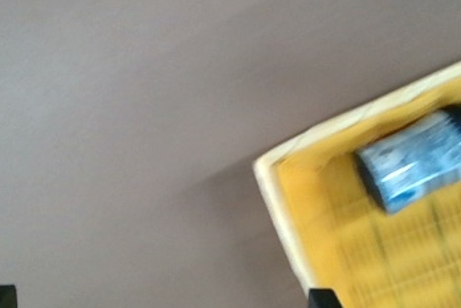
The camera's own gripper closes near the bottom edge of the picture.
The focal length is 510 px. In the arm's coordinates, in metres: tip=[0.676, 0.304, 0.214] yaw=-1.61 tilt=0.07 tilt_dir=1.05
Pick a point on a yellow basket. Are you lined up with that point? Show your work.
Yellow basket: at (459, 282)
Spot straight below the gripper: (202, 168)
Gap right in the picture: about 0.192 m
Gap up in the picture: about -0.086 m
Picture right, in the arm's axes = (cos(yaw), sin(yaw)) = (cos(-1.61), sin(-1.61)) = (-0.039, -0.999)
Picture up, in the arm's axes = (-sin(yaw), cos(yaw)) = (0.999, -0.039)
Move = gap right * picture right + gap up * picture up = 0.192 * (-0.039, -0.999) + (-0.086) * (0.999, -0.039) = (-0.093, -0.188) m
New position = tip + move = (0.676, 0.304) + (-0.093, -0.188) = (0.583, 0.116) m
Distance to move = sqrt((-0.093)^2 + (-0.188)^2) = 0.210 m
Lined up (within 0.02 m)? 0.210 >= 0.02, so no
